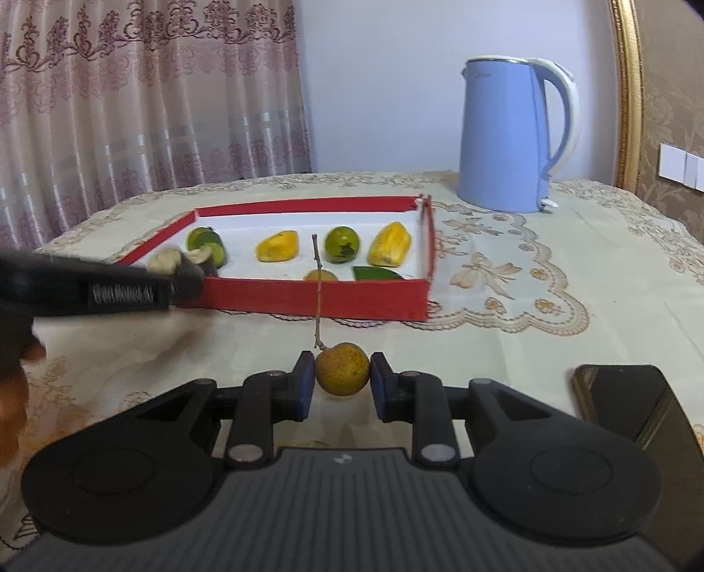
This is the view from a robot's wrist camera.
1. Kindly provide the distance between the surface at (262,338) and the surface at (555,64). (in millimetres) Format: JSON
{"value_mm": 487}
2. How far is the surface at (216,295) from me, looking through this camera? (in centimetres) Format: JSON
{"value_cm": 25.5}
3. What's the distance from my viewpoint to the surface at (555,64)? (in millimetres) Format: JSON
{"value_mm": 302}
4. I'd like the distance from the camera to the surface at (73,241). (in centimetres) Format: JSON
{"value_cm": 52.0}
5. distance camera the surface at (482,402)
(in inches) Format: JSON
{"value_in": 2.9}
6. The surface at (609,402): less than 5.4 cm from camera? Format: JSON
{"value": false}
